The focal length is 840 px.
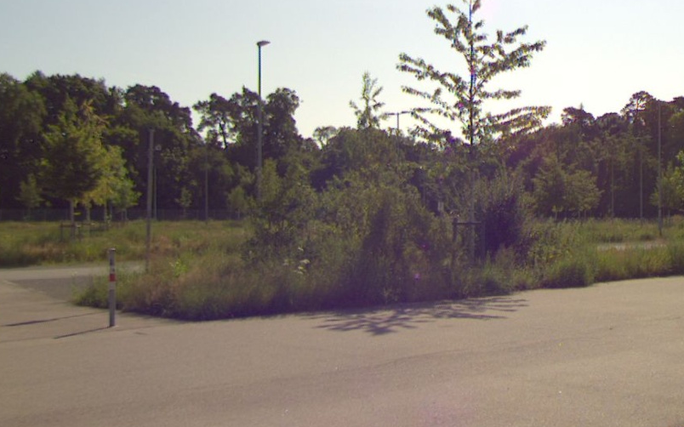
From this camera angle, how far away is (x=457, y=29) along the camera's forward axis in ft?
54.0

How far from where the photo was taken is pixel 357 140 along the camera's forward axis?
3923cm

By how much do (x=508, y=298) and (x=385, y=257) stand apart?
2.35 m

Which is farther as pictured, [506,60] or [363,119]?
[363,119]

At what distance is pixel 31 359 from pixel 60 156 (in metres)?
23.5

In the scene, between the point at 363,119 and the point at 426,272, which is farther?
the point at 363,119

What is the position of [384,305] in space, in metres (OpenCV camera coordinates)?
(0.67, 1.36, 12.90)

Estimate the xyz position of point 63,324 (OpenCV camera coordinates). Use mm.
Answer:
(-3625, 1406, 11568)

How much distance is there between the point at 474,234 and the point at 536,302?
4.20 meters

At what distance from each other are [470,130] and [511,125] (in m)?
1.03

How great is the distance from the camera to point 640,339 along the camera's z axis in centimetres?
858

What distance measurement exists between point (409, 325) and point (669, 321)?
10.5 feet

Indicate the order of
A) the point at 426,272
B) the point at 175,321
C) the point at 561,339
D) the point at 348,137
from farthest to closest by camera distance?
1. the point at 348,137
2. the point at 426,272
3. the point at 175,321
4. the point at 561,339

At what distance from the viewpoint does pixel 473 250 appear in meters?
16.9

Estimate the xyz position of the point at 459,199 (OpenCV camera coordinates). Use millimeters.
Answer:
(2650, -308, 18649)

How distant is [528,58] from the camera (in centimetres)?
1593

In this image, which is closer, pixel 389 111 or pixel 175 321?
pixel 175 321

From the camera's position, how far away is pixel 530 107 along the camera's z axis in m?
16.7

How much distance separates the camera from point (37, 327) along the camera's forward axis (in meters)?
11.1

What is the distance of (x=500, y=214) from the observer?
18290 millimetres

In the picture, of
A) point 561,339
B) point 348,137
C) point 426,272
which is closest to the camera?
point 561,339

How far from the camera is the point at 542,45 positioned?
16322mm

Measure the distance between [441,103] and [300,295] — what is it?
18.5ft
